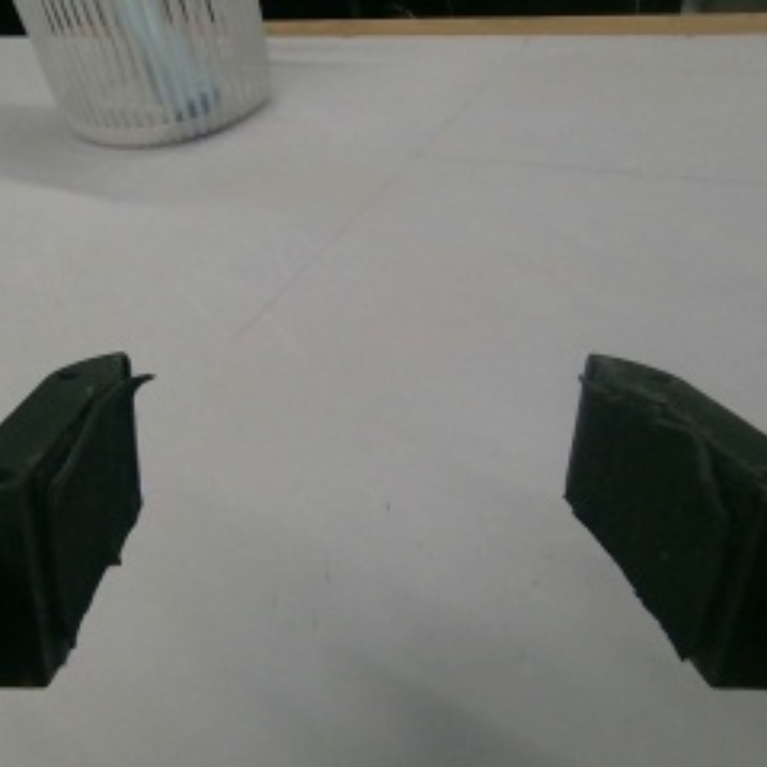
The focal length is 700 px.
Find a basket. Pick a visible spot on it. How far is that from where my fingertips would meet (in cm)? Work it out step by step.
Where the fingertips would meet: at (354, 423), depth ≈ 11.2 cm
Basket: at (148, 65), depth ≈ 32.8 cm
Ahead = object depth - fingertip depth = 32.8 - 11.2 = 21.6 cm
Right of the fingertips ≈ -8.0 cm
Down from the fingertips ≈ -15.7 cm
Distance = √(ahead² + right² + down²) = √(21.6² + (-8.0)² + (-15.7)²) = 27.9 cm
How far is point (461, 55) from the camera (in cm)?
38.1
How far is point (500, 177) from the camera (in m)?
0.27
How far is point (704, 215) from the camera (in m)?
0.23
